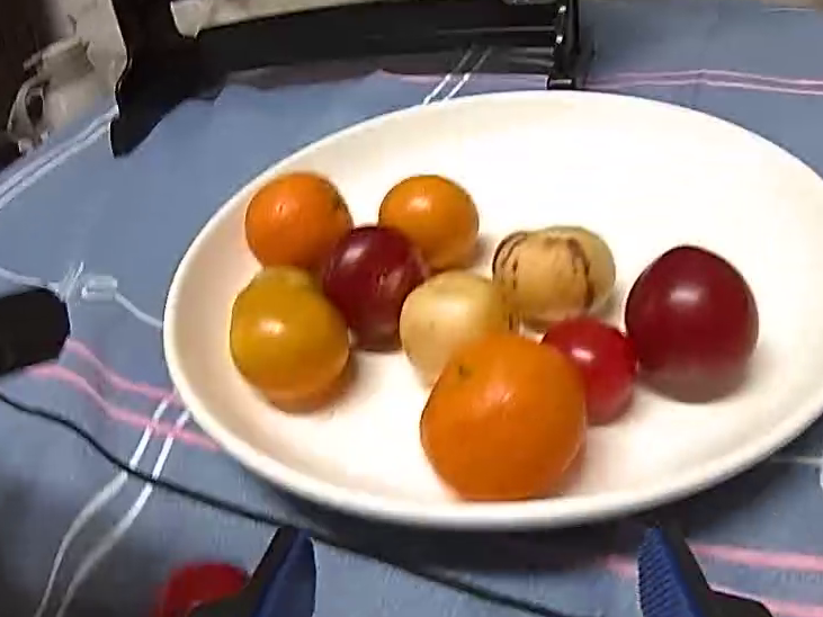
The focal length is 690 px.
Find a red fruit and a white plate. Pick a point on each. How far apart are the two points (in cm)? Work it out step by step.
Red fruit: pixel (600, 351), depth ≈ 19.4 cm
White plate: pixel (644, 173), depth ≈ 29.8 cm
Gap across the image ≈ 9.1 cm
Depth gap = 29.8 - 19.4 = 10.4 cm
Total distance = sqrt(gap across the image^2 + depth gap^2) = sqrt(9.1^2 + 10.4^2) = 13.8 cm
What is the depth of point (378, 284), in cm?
22.2
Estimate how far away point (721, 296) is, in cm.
18.9
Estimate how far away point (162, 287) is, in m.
0.30
